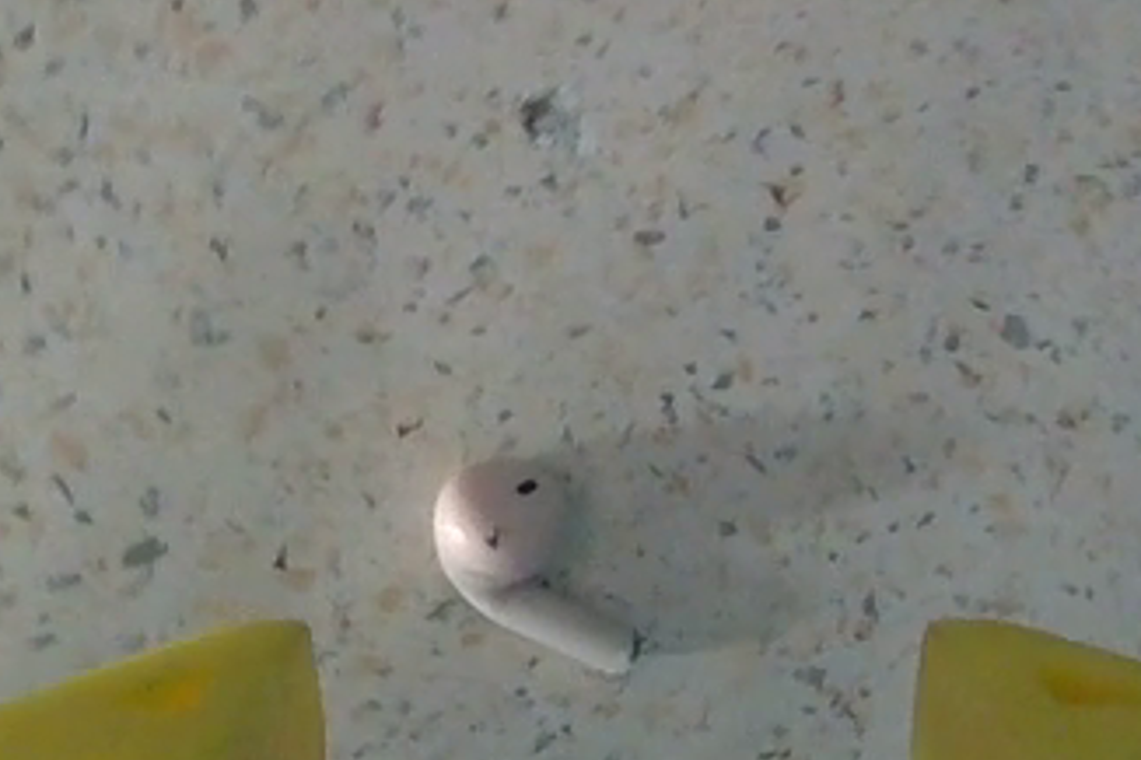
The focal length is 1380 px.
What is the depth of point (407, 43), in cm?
17.6
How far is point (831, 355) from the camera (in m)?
0.184
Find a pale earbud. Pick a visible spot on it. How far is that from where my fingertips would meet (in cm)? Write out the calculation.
Where the fingertips would meet: at (617, 688), depth ~ 9.3 cm
Pale earbud: at (502, 513), depth ~ 17.0 cm
Forward = object depth - fingertip depth = 17.0 - 9.3 = 7.7 cm
Right of the fingertips ~ -1.3 cm
Down from the fingertips ~ 0.7 cm
Distance = sqrt(forward**2 + right**2 + down**2) = sqrt(7.7**2 + (-1.3)**2 + 0.7**2) = 7.8 cm
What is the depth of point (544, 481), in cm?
17.2
